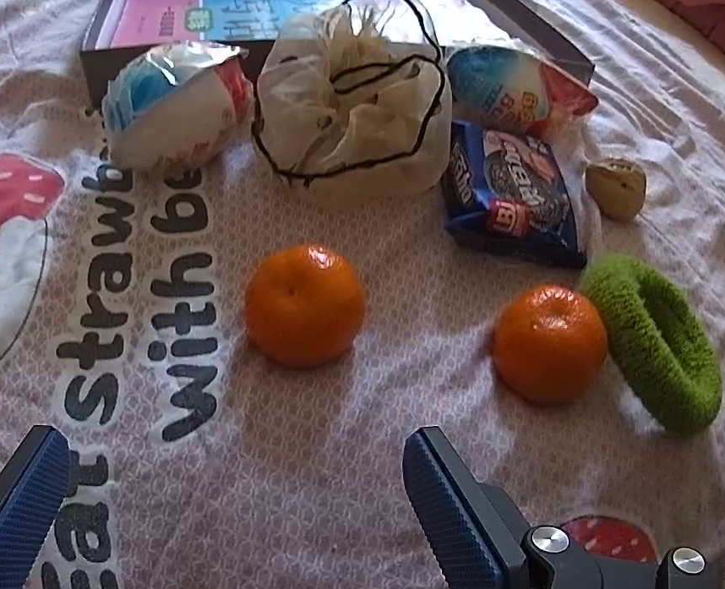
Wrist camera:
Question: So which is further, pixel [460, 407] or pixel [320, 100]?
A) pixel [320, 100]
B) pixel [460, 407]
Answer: A) pixel [320, 100]

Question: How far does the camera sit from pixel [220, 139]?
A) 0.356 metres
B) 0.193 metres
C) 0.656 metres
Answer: B) 0.193 metres

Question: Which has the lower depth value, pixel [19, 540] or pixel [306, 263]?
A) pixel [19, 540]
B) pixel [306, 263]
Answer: A) pixel [19, 540]

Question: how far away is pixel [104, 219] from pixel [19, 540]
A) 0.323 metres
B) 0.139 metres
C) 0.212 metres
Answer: B) 0.139 metres

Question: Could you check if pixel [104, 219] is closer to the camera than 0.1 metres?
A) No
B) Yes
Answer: A) No

